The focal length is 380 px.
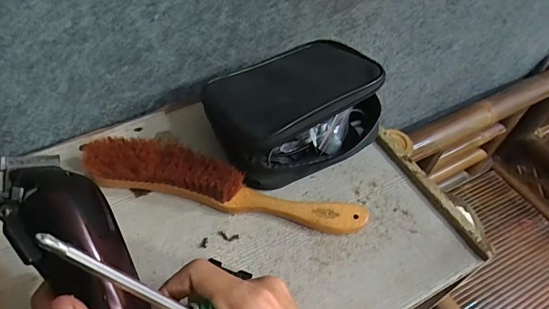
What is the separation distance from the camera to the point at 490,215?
1061 millimetres

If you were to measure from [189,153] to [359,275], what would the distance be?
18.6cm

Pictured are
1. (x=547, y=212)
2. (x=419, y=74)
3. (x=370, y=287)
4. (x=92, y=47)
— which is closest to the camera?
(x=370, y=287)

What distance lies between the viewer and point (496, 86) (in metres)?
0.954

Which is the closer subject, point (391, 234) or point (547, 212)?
point (391, 234)

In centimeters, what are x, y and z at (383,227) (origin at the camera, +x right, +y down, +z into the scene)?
(10.1, 6.8, 35.5)

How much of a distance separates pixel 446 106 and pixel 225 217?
72.6 cm

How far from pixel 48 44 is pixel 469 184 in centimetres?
110.6

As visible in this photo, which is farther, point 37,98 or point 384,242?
point 37,98

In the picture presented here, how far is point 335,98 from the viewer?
33.7 centimetres

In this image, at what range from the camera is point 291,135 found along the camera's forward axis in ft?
1.077

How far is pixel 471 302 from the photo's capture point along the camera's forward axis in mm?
922

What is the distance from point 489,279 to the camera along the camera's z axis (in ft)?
3.102

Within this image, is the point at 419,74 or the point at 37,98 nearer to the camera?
the point at 37,98

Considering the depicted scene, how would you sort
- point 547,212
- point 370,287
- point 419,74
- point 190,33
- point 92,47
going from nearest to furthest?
point 370,287
point 92,47
point 190,33
point 419,74
point 547,212

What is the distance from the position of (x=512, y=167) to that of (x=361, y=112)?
3.218ft

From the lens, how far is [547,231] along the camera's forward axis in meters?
1.027

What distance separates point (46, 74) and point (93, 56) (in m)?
0.048

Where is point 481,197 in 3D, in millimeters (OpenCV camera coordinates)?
(581, 122, 1077)

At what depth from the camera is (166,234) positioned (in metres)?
0.349

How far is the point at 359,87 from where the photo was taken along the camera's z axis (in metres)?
0.343

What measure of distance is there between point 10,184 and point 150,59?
0.228 meters

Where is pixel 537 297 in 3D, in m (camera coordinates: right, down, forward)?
(0.636, 0.346, 0.928)
